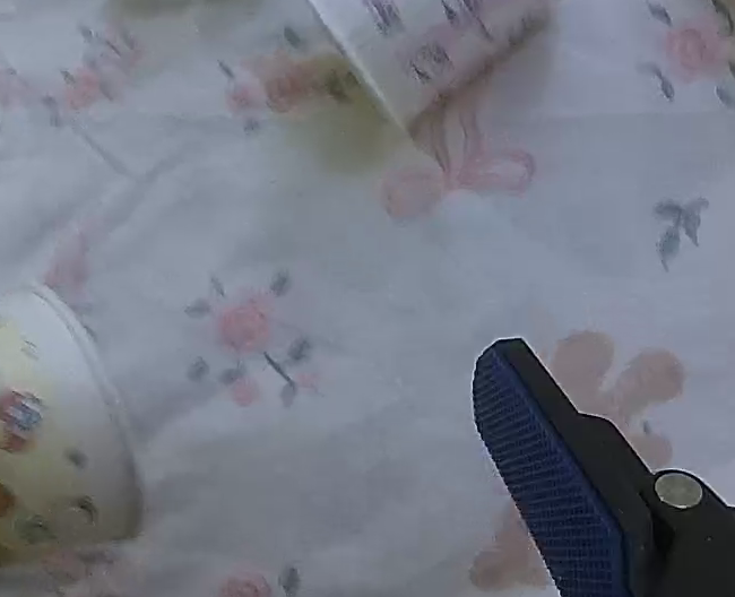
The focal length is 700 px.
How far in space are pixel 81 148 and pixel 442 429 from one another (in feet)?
0.61

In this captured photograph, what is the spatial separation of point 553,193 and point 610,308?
0.04 meters

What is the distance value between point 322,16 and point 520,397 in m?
0.12

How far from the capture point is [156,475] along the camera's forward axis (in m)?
0.23

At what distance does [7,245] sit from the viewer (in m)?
0.28

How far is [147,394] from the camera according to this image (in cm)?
24.2

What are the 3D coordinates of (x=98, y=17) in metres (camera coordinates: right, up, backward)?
(-0.122, 0.127, -0.283)

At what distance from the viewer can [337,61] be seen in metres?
0.24

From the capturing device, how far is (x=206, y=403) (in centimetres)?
23.5

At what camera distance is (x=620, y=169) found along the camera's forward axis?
0.20 metres

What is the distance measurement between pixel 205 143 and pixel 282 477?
0.13 m

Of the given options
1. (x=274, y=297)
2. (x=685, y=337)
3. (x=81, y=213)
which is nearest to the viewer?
(x=685, y=337)

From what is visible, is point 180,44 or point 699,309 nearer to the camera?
point 699,309

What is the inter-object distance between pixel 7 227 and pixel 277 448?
160 mm

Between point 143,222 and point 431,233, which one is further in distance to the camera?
point 143,222

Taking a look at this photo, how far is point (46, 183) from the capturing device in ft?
0.90

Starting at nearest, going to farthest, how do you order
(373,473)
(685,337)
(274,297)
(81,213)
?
(685,337)
(373,473)
(274,297)
(81,213)

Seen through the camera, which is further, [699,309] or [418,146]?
[418,146]

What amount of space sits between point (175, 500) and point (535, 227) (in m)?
0.15

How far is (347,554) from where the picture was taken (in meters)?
0.21

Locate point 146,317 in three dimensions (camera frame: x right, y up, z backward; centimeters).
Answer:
(-8.0, -0.8, -24.7)

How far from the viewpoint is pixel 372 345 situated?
0.722 feet

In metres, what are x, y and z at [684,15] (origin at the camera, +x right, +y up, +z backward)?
(0.109, 0.086, -0.200)
